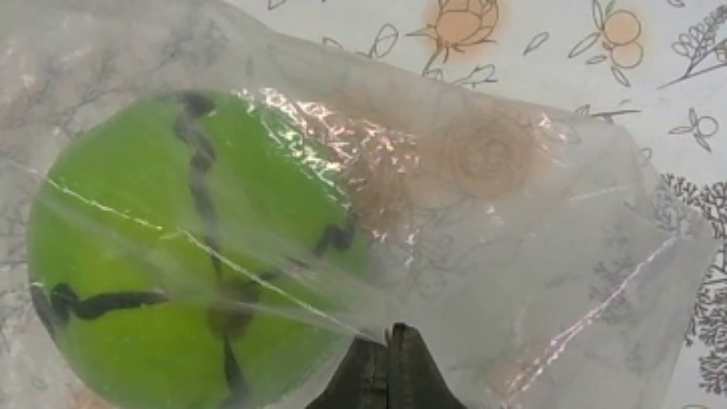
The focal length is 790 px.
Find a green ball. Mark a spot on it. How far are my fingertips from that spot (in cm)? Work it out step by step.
Where the fingertips would meet: at (390, 347), depth ≈ 14.9 cm
Green ball: at (199, 245), depth ≈ 17.4 cm
Ahead = object depth − fingertip depth = 17.4 − 14.9 = 2.5 cm
Right of the fingertips ≈ -4.2 cm
Down from the fingertips ≈ -1.9 cm
Total distance = √(ahead² + right² + down²) = √(2.5² + (-4.2)² + (-1.9)²) = 5.2 cm
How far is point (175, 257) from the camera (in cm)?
17.3
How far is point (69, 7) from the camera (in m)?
0.248
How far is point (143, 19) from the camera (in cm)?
24.4
